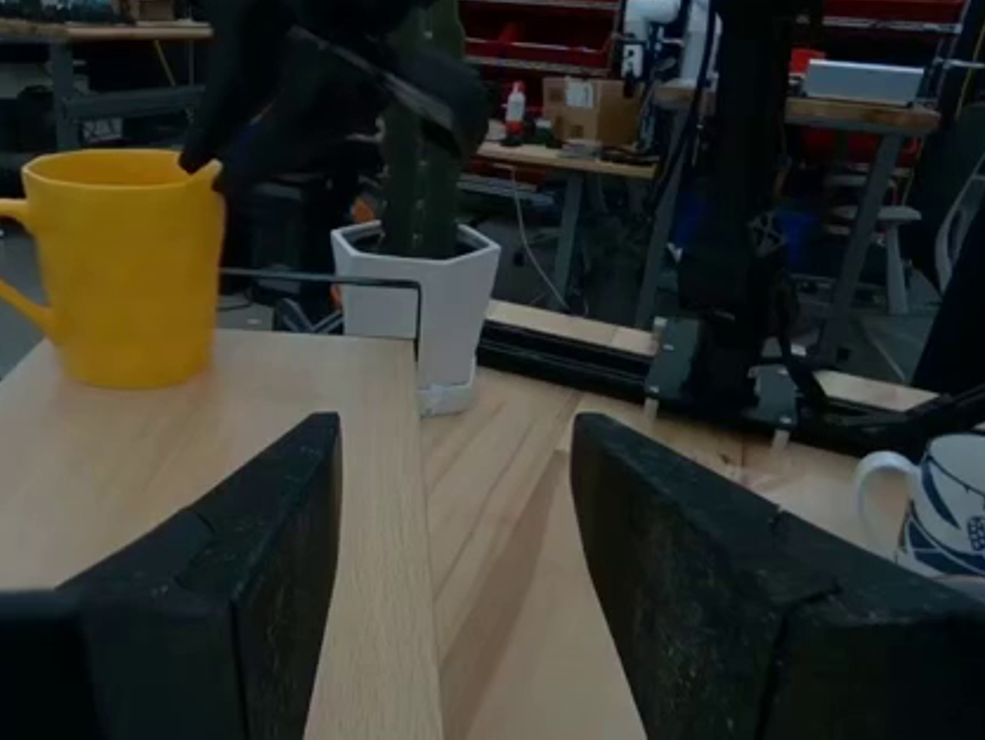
### Suppose someone mistakenly exchanged the positions of the handle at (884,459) and the orange-yellow mug. Would the orange-yellow mug end up on the right or left of the handle from this camera's view?
Right.

### If you counted objects on each side of the photo's vertical midline, which side's count, left or right, would include the handle?
Right.

### Swiping the orange-yellow mug toward the gripper: right or left, from the camera's view?
Right.

